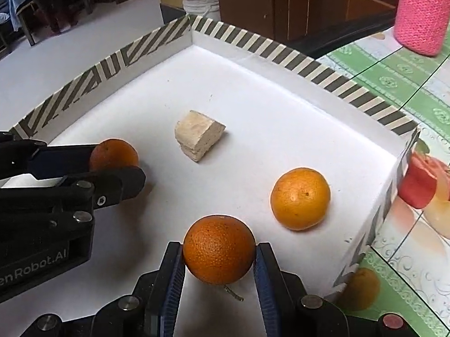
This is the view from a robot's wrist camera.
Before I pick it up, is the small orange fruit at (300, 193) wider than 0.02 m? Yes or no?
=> Yes.
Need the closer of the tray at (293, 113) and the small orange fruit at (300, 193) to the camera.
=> small orange fruit
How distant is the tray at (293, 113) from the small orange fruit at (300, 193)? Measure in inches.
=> 3.5
